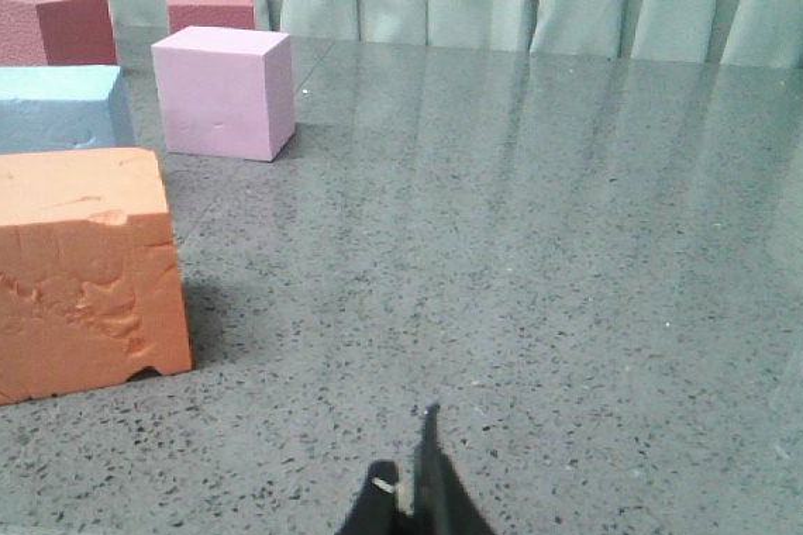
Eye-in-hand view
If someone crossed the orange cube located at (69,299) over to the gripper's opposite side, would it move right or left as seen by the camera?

Right.

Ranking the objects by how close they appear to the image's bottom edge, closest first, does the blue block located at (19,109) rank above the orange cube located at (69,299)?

No.

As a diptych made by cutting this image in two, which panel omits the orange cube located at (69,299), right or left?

Right.

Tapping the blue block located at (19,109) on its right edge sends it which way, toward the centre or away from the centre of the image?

Away from the centre.

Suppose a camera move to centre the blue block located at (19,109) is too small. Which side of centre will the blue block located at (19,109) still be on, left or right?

Left.

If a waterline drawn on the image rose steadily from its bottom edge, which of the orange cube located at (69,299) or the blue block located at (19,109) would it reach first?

The orange cube.

